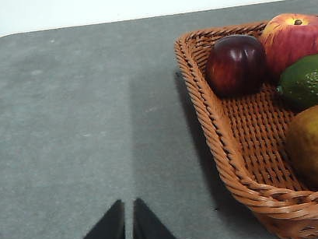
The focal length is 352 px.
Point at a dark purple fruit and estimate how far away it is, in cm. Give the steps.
Pixel: (235, 65)
Edge pixels: (230, 36), (240, 94)
Span in pixels = √((240 - 230)² + (94 - 36)²) = 59 px
True span ≈ 6.3 cm
Depth = focal length · true span / span in pixels = 352 · 6.3 / 59 = 37.6 cm
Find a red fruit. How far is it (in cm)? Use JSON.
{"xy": [296, 41], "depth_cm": 35.2}
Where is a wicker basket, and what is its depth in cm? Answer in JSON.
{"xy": [241, 171], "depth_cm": 21.1}
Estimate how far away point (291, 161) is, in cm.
28.5
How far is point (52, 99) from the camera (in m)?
0.457
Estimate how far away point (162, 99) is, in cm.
42.5
